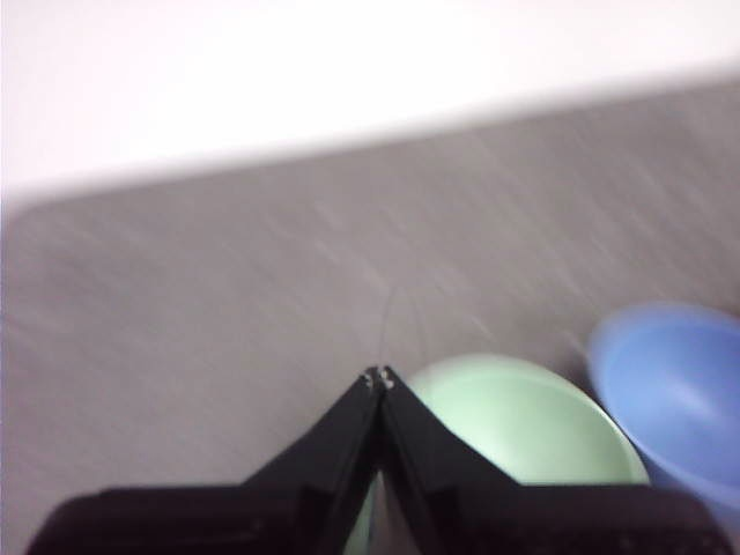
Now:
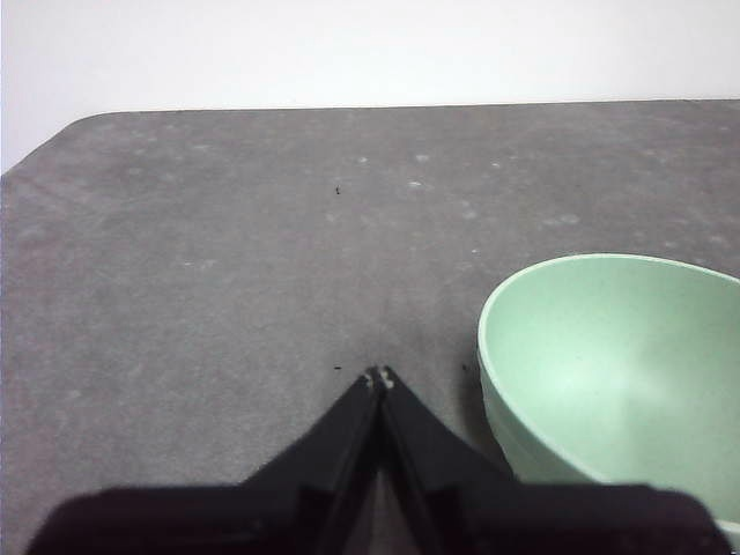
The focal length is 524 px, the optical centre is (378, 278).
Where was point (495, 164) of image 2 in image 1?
[398, 222]
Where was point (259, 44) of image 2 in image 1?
[169, 123]
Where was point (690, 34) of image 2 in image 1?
[553, 60]
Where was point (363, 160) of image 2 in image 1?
[284, 233]
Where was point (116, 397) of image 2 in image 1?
hidden
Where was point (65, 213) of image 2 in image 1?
[28, 341]
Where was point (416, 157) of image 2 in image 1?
[330, 223]
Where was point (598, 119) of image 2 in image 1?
[482, 152]
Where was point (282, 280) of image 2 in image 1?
[234, 385]
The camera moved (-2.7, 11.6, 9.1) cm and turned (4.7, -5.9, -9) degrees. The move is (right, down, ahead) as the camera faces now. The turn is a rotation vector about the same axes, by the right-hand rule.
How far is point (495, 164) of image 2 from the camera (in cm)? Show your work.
Same point in image 1: (398, 222)
Lens distortion: small
With the camera's turn undone = (398, 222) rotated by (-4.7, 5.9, 9) degrees = (457, 273)
Shift in y = 273 - 164 = 109 px
Pixels from centre = 273 - 278 = -5 px
Depth = (focal length * move down - pixels from centre * move ahead) / shift = (524 * 11.6 - (-5) * 9.1) / 109 = (6078.4 - (-45.5)) / 109 = 6123.9 / 109 = 56.2 cm
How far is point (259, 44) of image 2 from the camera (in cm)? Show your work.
Same point in image 1: (169, 123)
Lens distortion: small
With the camera's turn undone = (169, 123) rotated by (-4.7, 5.9, 9) degrees = (255, 148)
Shift in y = 148 - 44 = 104 px
Pixels from centre = 148 - 278 = -130 px
Depth = (focal length * move down - pixels from centre * move ahead) / shift = (524 * 11.6 - (-130) * 9.1) / 104 = (6078.4 - (-1183)) / 104 = 7261.4 / 104 = 69.8 cm
